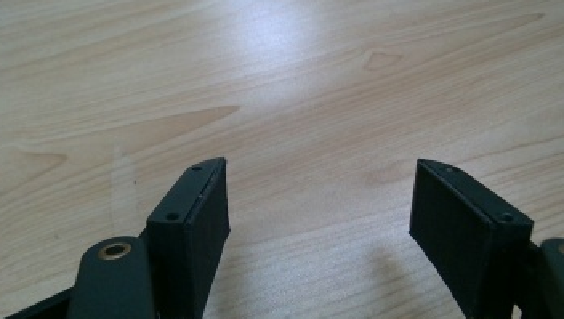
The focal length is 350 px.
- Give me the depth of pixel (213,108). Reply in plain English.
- I'd say 0.154 metres.
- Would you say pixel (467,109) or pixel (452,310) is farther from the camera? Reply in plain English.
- Pixel (467,109) is the more distant one.
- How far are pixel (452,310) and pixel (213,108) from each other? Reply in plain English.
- roughly 0.118 metres
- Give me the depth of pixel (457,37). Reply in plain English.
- That's 0.178 metres.
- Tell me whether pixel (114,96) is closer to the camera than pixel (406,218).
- no
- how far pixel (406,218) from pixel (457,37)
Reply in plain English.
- Around 0.111 metres, point to point.
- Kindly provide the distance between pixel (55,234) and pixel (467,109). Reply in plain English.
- About 0.170 metres apart.
